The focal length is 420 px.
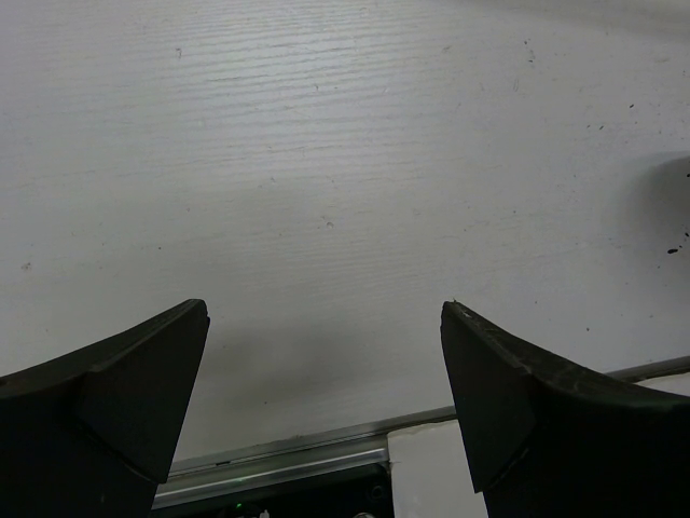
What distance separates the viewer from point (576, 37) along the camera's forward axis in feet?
0.844

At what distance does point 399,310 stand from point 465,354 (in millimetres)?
147

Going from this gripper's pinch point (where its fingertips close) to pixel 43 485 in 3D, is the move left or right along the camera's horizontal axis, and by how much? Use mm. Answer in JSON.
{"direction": "left", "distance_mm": 44}

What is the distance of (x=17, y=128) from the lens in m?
0.217

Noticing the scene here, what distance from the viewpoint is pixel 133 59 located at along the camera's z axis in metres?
0.220

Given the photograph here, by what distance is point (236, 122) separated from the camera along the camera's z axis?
234 millimetres

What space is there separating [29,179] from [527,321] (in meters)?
0.309

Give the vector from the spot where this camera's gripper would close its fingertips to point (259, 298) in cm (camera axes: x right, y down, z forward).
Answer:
(-4.1, 0.4, 10.3)

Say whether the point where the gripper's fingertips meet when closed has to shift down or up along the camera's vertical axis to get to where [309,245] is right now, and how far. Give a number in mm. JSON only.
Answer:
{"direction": "up", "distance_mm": 27}

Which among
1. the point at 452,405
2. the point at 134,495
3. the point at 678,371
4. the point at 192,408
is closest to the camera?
the point at 134,495

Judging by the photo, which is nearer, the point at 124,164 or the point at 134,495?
the point at 134,495

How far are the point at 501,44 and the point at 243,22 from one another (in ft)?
0.496

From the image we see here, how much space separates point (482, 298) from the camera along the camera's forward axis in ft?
0.904

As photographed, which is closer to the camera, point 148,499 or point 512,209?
point 148,499

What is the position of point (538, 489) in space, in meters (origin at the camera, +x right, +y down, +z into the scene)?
(0.037, 0.042, 0.077)

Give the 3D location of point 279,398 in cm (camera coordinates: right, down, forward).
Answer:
(-3.6, 8.5, 26.4)

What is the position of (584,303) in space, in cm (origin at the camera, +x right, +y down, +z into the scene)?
(17.1, 2.8, 28.9)

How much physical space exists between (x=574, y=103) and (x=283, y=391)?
0.257 metres

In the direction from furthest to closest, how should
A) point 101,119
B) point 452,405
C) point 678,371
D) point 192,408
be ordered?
1. point 678,371
2. point 452,405
3. point 192,408
4. point 101,119

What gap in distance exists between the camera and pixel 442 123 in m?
0.253

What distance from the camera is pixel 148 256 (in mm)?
238

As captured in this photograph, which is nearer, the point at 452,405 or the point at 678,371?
the point at 452,405

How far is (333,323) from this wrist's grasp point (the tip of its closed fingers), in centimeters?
11.4

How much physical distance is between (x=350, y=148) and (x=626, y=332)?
0.236m

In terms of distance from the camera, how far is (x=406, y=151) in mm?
252

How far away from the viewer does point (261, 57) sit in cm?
23.0

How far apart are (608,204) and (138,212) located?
29.5 cm
